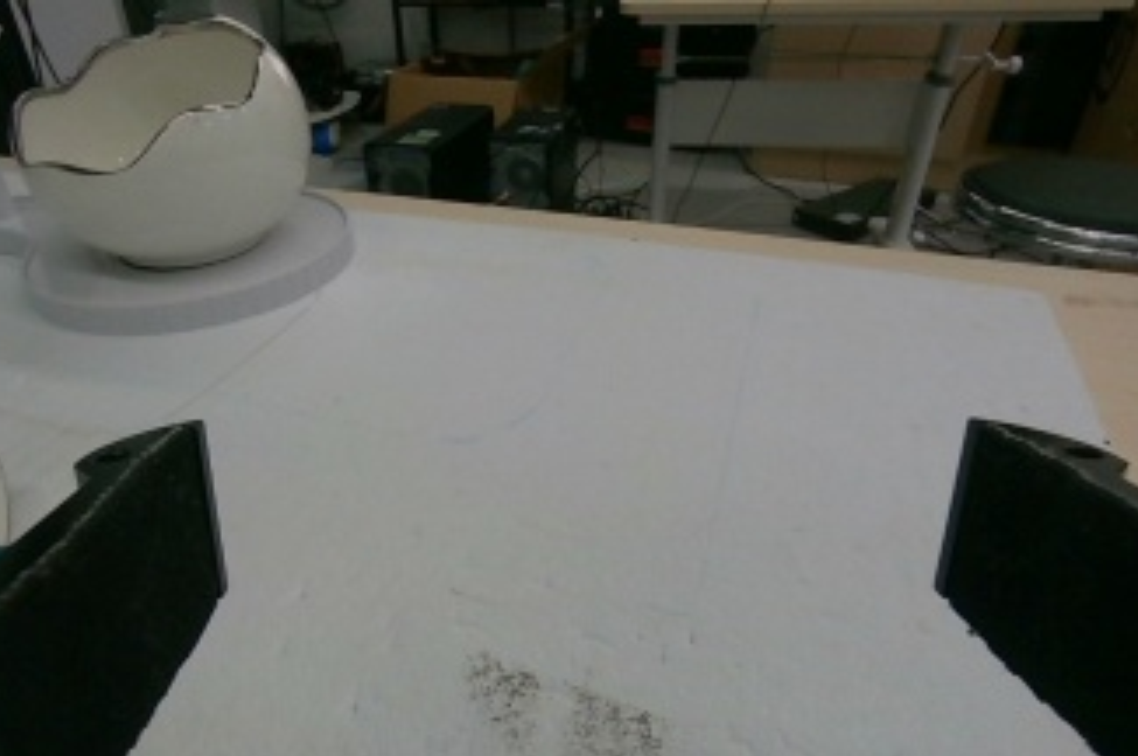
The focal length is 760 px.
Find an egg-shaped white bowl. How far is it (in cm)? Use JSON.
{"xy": [166, 145], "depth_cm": 31.7}
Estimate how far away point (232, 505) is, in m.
0.25
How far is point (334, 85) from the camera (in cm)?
304.2
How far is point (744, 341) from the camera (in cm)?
32.5
